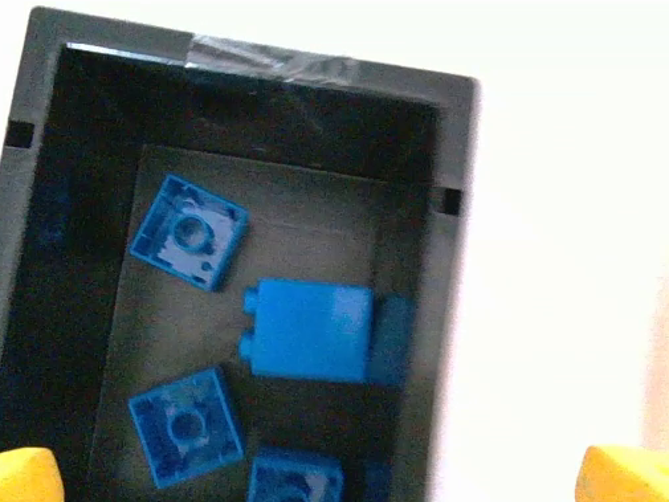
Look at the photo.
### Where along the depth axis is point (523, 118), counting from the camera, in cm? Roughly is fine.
roughly 22 cm

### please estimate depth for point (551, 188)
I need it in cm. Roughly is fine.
roughly 22 cm

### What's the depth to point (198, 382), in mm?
roughly 181 mm

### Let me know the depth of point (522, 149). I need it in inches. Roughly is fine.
roughly 9 in

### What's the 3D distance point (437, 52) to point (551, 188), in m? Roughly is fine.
roughly 0.07 m

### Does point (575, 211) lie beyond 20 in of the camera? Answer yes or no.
no

